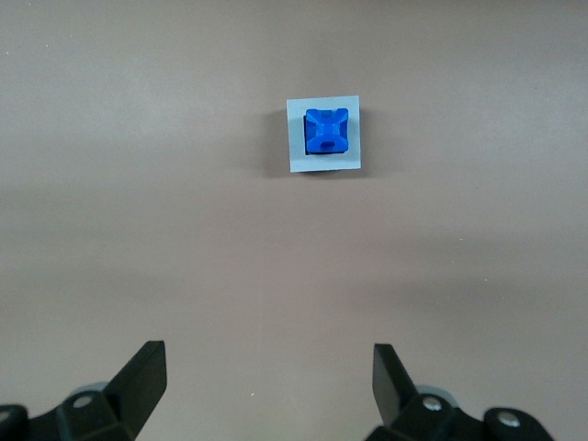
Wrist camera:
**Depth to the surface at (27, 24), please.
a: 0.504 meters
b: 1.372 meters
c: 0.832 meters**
a

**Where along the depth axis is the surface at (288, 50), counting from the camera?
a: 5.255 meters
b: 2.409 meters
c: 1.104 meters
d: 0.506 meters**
d

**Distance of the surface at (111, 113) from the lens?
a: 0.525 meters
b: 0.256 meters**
a

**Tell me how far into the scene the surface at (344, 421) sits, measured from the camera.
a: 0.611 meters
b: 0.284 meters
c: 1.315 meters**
a

